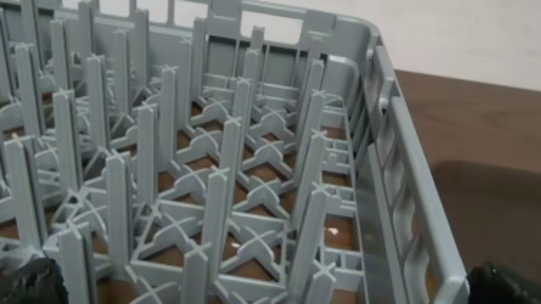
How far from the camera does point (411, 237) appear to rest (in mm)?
256

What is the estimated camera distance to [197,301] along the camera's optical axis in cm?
20.7

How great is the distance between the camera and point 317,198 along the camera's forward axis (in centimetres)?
24.0

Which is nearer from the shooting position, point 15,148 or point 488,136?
point 15,148

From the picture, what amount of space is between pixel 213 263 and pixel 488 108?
0.431 metres

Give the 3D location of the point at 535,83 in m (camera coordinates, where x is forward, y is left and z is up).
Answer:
(0.624, -0.357, 0.092)

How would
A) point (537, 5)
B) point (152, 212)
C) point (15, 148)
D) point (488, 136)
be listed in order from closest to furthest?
point (15, 148)
point (152, 212)
point (488, 136)
point (537, 5)

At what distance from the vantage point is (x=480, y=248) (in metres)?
0.354

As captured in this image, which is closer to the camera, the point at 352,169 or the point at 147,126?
the point at 147,126

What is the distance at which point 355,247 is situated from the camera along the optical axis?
331 millimetres

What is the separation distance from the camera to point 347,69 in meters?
0.471

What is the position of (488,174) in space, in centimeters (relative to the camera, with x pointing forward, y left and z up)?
(43.1, -20.0, -2.0)

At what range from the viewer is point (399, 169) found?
0.965 ft

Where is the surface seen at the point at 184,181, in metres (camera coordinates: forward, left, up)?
(0.345, 0.063, -0.021)

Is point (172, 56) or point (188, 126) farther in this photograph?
point (172, 56)

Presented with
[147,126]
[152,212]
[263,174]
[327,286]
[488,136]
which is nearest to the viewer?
[327,286]

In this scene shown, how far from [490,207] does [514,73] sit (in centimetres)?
30.0

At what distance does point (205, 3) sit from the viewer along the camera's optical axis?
457 mm

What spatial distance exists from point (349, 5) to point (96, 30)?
1.001 ft

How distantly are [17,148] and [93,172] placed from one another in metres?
0.113

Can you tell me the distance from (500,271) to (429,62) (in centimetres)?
56.6

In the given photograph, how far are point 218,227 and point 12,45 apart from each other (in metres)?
0.349

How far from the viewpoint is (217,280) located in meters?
0.280
